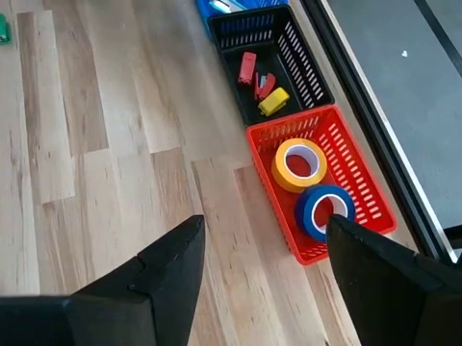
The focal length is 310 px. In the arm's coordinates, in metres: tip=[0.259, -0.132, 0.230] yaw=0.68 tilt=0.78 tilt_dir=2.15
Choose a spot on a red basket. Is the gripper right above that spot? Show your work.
Red basket: at (317, 125)
Spot straight below the gripper: (226, 281)
Error right in the image ~ 0.104 m
Error up in the image ~ 0.178 m
Image right, in the arm's axes = (cos(yaw), sin(yaw)) = (cos(0.68), sin(0.68)) = (0.778, 0.629)
Image up, in the arm's axes = (-sin(yaw), cos(yaw)) = (-0.629, 0.778)
Move = error right * image right + error up * image up = 0.104 * (0.778, 0.629) + 0.178 * (-0.629, 0.778) = (-0.031, 0.204) m
New position = tip + move = (0.259, -0.132) + (-0.031, 0.204) = (0.228, 0.072) m
Distance to move = sqrt((-0.031)**2 + 0.204**2) = 0.206 m
Lined up (within 0.02 m)? 0.206 >= 0.02, so no
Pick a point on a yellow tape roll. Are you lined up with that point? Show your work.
Yellow tape roll: at (297, 147)
Spot straight below the gripper: (226, 281)
Error right in the image ~ 0.079 m
Error up in the image ~ 0.149 m
Image right, in the arm's axes = (cos(yaw), sin(yaw)) = (cos(0.68), sin(0.68)) = (0.778, 0.629)
Image up, in the arm's axes = (-sin(yaw), cos(yaw)) = (-0.629, 0.778)
Move = error right * image right + error up * image up = 0.079 * (0.778, 0.629) + 0.149 * (-0.629, 0.778) = (-0.032, 0.166) m
New position = tip + move = (0.259, -0.132) + (-0.032, 0.166) = (0.227, 0.034) m
Distance to move = sqrt((-0.032)**2 + 0.166**2) = 0.169 m
Lined up (within 0.02 m)? 0.169 >= 0.02, so no
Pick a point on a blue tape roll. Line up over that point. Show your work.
Blue tape roll: at (317, 192)
Spot straight below the gripper: (226, 281)
Error right in the image ~ 0.092 m
Error up in the image ~ 0.087 m
Image right, in the arm's axes = (cos(yaw), sin(yaw)) = (cos(0.68), sin(0.68)) = (0.778, 0.629)
Image up, in the arm's axes = (-sin(yaw), cos(yaw)) = (-0.629, 0.778)
Move = error right * image right + error up * image up = 0.092 * (0.778, 0.629) + 0.087 * (-0.629, 0.778) = (0.017, 0.126) m
New position = tip + move = (0.259, -0.132) + (0.017, 0.126) = (0.276, -0.006) m
Distance to move = sqrt(0.017**2 + 0.126**2) = 0.127 m
Lined up to begin with (within 0.02 m)? 0.127 >= 0.02, so no
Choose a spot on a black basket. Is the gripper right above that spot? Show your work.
Black basket: at (261, 32)
Spot straight below the gripper: (226, 281)
Error right in the image ~ 0.039 m
Error up in the image ~ 0.322 m
Image right, in the arm's axes = (cos(yaw), sin(yaw)) = (cos(0.68), sin(0.68)) = (0.778, 0.629)
Image up, in the arm's axes = (-sin(yaw), cos(yaw)) = (-0.629, 0.778)
Move = error right * image right + error up * image up = 0.039 * (0.778, 0.629) + 0.322 * (-0.629, 0.778) = (-0.172, 0.275) m
New position = tip + move = (0.259, -0.132) + (-0.172, 0.275) = (0.087, 0.143) m
Distance to move = sqrt((-0.172)**2 + 0.275**2) = 0.324 m
Lined up (within 0.02 m)? 0.324 >= 0.02, so no
